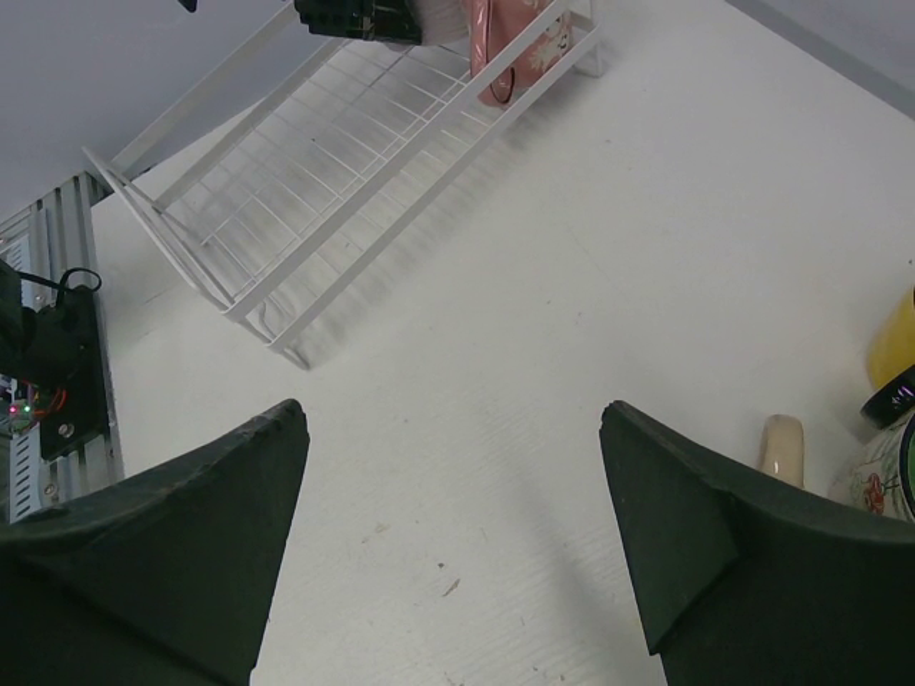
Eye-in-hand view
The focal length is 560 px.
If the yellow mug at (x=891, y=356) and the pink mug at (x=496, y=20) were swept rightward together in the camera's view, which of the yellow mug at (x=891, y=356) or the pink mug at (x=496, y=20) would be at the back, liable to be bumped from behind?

The pink mug.

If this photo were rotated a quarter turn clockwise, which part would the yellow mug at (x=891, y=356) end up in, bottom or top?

Bottom.

